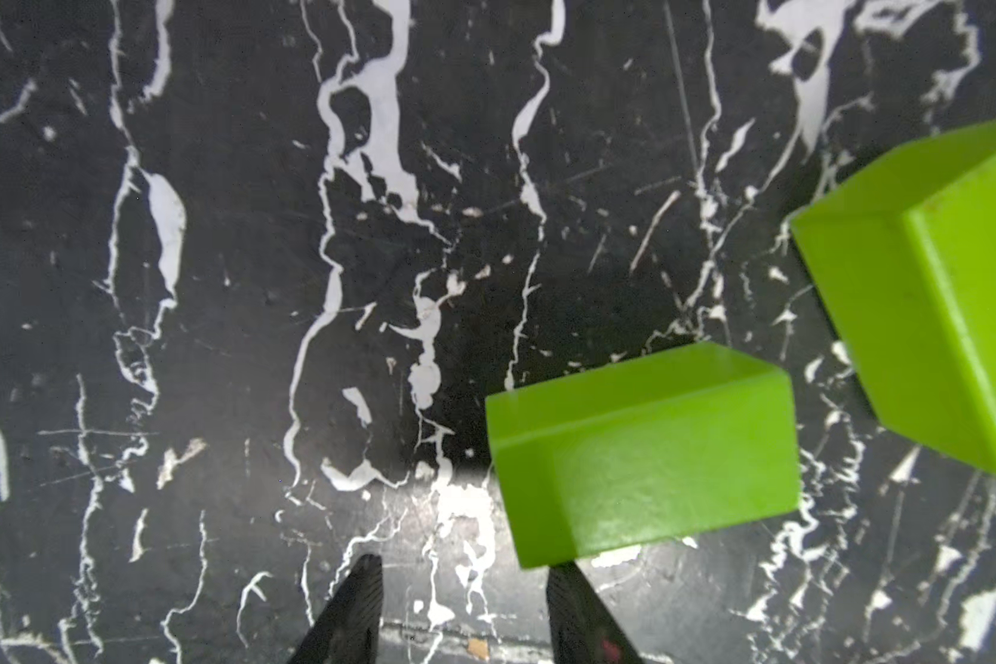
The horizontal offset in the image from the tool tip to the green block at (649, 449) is 35 mm to the right.
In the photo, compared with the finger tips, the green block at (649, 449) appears higher.
